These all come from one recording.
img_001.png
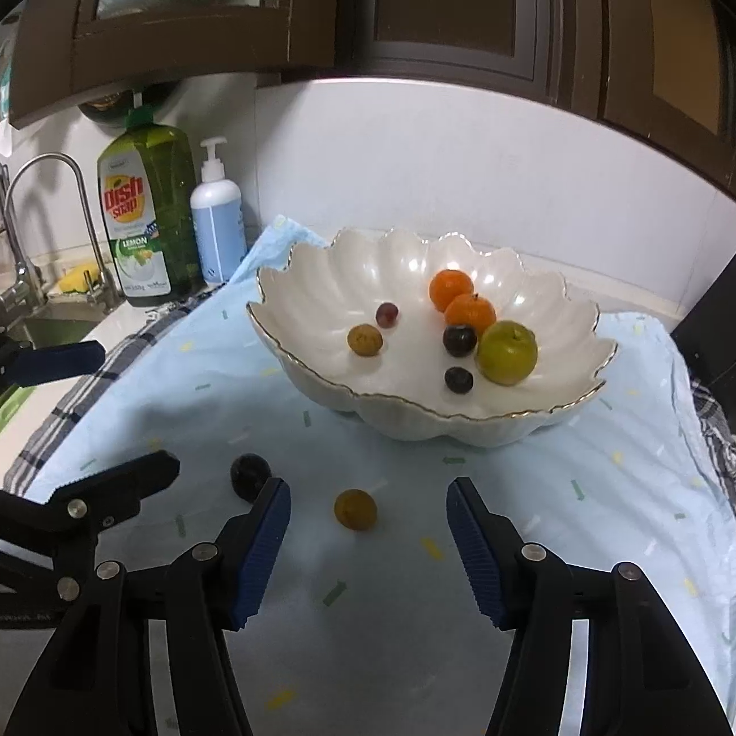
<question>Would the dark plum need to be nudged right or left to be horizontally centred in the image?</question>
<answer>Right.</answer>
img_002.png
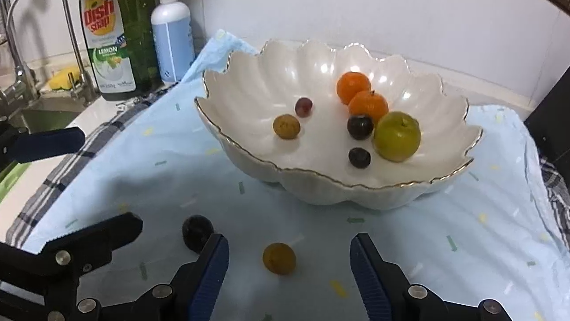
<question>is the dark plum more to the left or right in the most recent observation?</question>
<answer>Left.</answer>
